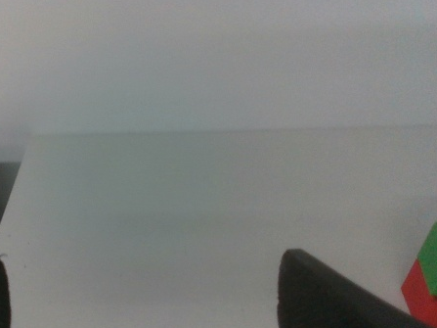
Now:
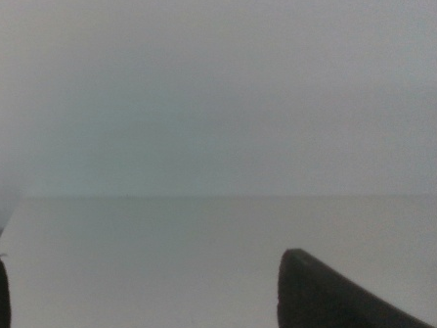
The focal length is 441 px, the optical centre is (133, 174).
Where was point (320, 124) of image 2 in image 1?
[313, 63]
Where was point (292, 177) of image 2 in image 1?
[285, 113]
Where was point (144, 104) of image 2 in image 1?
[144, 47]
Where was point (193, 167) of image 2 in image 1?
[191, 106]
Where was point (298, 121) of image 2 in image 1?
[292, 61]
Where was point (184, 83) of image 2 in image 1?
[182, 26]
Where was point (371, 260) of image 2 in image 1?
[346, 195]
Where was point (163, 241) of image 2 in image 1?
[163, 178]
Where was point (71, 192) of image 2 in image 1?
[78, 130]
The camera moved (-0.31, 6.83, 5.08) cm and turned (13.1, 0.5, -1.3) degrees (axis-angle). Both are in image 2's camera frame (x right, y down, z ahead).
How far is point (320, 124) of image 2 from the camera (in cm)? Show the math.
In image 1: (313, 63)
Lens distortion: small
With the camera's turn undone = (313, 63) rotated by (-13.1, -0.5, 1.3) degrees = (305, 170)
Disparity in y = 170 - 124 = 46 px
Pixels from centre = 170 - 174 = -4 px
Depth = (focal length * move down - pixels from centre * move ahead) / disparity = (441 * 6.83 - (-4) * 5.08) / 46 = (3012.03 - (-20.32)) / 46 = 3032.35 / 46 = 65.9 cm
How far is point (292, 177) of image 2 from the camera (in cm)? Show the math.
In image 1: (285, 113)
Lens distortion: small
With the camera's turn undone = (285, 113) rotated by (-13.1, -0.5, 1.3) degrees = (280, 218)
Disparity in y = 218 - 177 = 41 px
Pixels from centre = 218 - 174 = 44 px
Depth = (focal length * move down - pixels from centre * move ahead) / disparity = (441 * 6.83 - 44 * 5.08) / 41 = (3012.03 - 223.52) / 41 = 2788.51 / 41 = 68.0 cm
